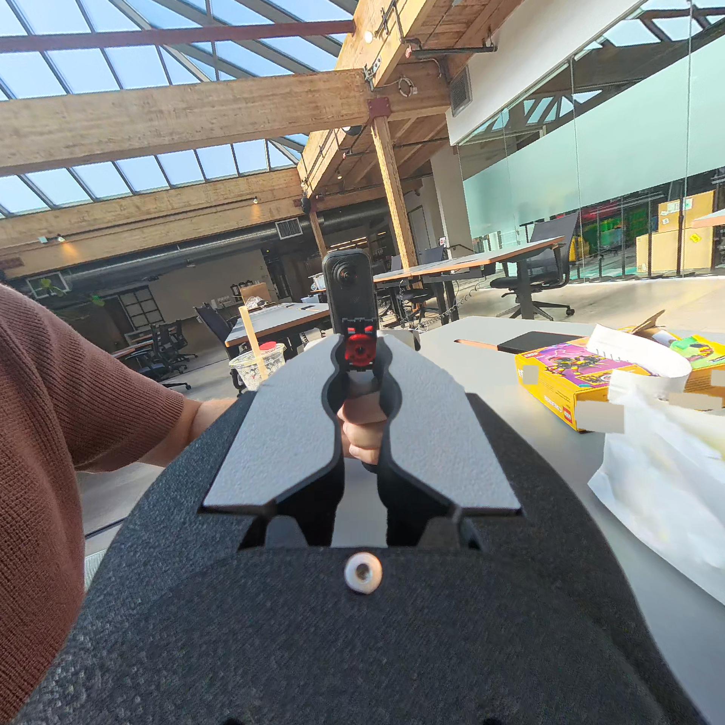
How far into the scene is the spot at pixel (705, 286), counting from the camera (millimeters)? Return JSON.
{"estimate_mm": 2645}
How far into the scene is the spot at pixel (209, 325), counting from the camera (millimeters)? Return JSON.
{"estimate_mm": 2134}
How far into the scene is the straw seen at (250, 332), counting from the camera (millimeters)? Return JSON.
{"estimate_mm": 510}
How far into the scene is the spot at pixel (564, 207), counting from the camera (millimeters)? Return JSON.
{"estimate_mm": 3771}
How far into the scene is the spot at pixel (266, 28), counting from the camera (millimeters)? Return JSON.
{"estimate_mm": 3662}
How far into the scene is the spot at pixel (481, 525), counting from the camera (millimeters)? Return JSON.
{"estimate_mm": 60}
